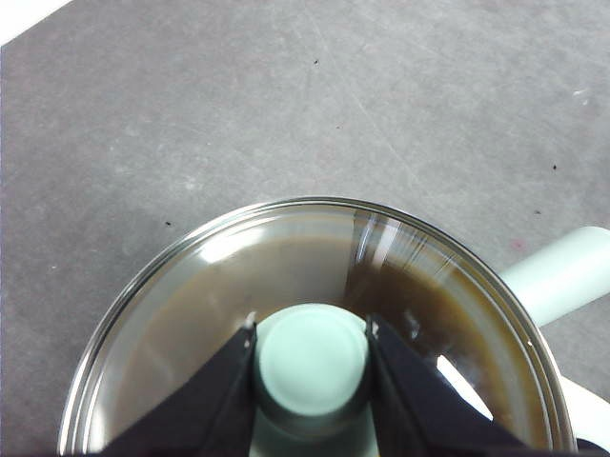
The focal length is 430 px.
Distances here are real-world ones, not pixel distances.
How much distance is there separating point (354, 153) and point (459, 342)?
0.245 metres

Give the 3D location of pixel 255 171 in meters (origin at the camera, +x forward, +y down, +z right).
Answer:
(0.365, -0.048, -0.048)

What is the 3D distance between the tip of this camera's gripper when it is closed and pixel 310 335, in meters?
0.015

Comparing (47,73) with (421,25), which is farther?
(421,25)

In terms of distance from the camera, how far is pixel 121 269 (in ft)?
1.047

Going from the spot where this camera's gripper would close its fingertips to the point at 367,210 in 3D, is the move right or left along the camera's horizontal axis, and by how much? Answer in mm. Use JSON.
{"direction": "right", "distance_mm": 21}

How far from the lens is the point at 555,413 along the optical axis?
135 mm

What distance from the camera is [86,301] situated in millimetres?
307

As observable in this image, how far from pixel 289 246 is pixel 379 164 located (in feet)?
0.717

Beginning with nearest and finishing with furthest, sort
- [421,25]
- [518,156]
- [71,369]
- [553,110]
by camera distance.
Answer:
[71,369], [518,156], [553,110], [421,25]

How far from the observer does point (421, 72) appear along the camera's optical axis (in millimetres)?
427

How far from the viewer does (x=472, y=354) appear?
15.3 centimetres

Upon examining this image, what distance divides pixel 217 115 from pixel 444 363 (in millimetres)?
315

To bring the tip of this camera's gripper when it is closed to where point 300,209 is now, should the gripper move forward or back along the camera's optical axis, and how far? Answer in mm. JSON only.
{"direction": "forward", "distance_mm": 50}

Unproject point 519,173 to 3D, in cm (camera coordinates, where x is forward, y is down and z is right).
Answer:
(36.6, -4.7, 17.5)

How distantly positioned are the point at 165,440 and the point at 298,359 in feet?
0.133

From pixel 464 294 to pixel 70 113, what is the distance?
0.385 m

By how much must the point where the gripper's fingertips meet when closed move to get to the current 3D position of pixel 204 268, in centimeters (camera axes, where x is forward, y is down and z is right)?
(4.1, -1.4, -4.2)

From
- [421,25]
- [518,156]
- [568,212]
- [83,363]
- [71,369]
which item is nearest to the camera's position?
[83,363]

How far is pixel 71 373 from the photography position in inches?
11.09

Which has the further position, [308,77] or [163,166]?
[308,77]

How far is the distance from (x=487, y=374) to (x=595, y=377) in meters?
0.192

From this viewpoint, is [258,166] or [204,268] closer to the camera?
[204,268]

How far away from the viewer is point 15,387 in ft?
0.912

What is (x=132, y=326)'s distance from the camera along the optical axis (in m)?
0.154

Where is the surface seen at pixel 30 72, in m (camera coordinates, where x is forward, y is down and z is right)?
(0.422, -0.152, -0.275)

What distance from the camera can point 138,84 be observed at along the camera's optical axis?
1.362 feet
